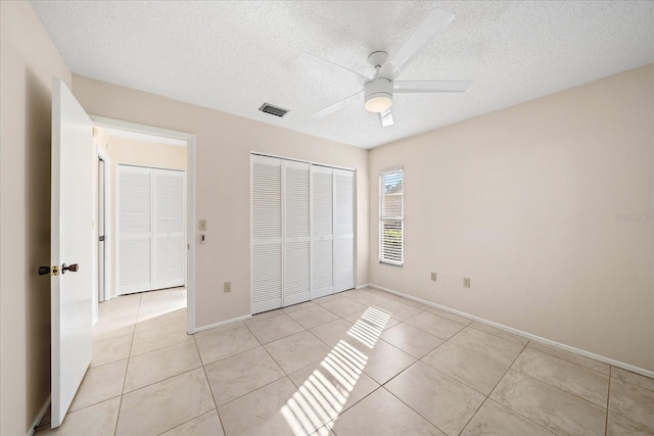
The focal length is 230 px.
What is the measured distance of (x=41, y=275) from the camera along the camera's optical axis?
4.73 feet

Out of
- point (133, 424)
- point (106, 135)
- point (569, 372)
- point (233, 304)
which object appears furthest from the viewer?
point (106, 135)

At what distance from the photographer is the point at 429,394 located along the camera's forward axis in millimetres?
1688

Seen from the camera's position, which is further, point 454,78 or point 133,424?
point 454,78

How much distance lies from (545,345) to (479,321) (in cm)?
61

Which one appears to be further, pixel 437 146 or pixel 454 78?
pixel 437 146

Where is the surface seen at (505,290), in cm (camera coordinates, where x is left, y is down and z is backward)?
(-207, 84, -265)

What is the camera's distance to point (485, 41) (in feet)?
5.36

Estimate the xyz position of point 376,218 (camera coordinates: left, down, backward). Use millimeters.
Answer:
(-907, 0, -4195)

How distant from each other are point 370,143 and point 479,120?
1.60m

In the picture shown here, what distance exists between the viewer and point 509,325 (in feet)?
8.61

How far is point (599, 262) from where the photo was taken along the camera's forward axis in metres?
2.10

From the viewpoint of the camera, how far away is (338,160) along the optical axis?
12.8 feet

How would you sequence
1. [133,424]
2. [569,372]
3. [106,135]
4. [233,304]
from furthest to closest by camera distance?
[106,135], [233,304], [569,372], [133,424]

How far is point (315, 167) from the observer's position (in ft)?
11.9

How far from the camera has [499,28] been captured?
152 centimetres

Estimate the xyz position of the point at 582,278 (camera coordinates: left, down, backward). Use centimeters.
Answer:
(-243, 57, -218)

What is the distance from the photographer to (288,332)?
258 centimetres

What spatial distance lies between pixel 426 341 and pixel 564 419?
1.04 metres

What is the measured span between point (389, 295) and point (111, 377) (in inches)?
134

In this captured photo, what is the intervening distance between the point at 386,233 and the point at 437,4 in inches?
123

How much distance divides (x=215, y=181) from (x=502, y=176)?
337 cm

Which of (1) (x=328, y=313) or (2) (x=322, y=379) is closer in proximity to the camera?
(2) (x=322, y=379)
